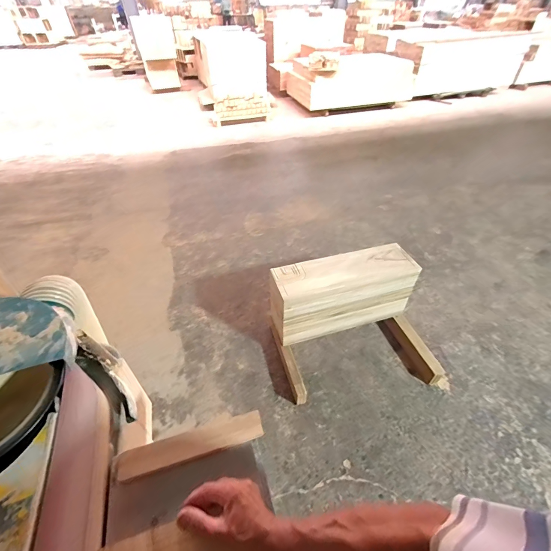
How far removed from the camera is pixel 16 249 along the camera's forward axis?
2074mm

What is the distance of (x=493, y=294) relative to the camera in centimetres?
173.9

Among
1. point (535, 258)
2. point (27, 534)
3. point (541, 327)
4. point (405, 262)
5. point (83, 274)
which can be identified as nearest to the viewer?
point (27, 534)

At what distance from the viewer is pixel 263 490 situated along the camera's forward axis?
490 millimetres

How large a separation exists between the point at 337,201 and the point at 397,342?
1238 millimetres

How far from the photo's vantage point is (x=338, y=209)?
235.2 cm

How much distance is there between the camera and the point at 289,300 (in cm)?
130.4

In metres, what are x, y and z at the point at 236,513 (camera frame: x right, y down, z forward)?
(-0.053, 0.322, 0.401)

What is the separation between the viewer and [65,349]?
0.424 metres

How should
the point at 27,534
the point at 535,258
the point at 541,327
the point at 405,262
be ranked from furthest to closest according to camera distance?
the point at 535,258, the point at 541,327, the point at 405,262, the point at 27,534

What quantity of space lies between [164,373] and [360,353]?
3.375ft

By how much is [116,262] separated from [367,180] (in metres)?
2.082

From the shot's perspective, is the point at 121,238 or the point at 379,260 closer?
the point at 379,260

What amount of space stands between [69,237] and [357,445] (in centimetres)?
235.8

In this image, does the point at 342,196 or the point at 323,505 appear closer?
the point at 323,505

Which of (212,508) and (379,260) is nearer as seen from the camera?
(212,508)

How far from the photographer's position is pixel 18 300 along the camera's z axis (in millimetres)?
480

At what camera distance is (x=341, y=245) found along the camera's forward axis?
2347 mm

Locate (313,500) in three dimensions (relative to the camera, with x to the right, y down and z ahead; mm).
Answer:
(146, 865, 1140)

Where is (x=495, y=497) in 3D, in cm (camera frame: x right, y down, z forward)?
(83.4, 84.2, 112.2)

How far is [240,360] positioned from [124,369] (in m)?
0.856

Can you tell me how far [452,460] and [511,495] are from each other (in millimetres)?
202

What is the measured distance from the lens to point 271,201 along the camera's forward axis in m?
2.491
